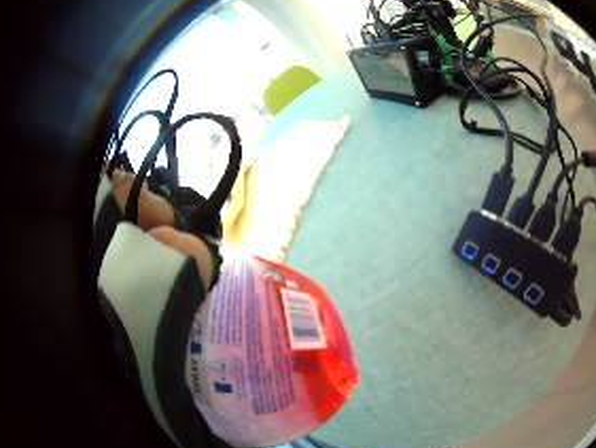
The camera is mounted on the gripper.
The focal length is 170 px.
Query: What's the distance from my viewpoint to the point at (238,194) (centimeters)? Roughly is fine. Write numbers in words.
Result: Thirty-six centimetres.
Query: How far off is the point at (257,192) from whoever took this picture (centimeters)? Roughly is fine. Write numbers in words.
Result: Thirty-five centimetres.
Query: Depth reading at the point at (463,285) (centimeters)? Roughly is fine. Write numbers in words.
Result: Nine centimetres.
Query: I need to know: is the point at (397,253) nearer the camera than the point at (300,160) is? Answer yes or no.
Result: Yes.
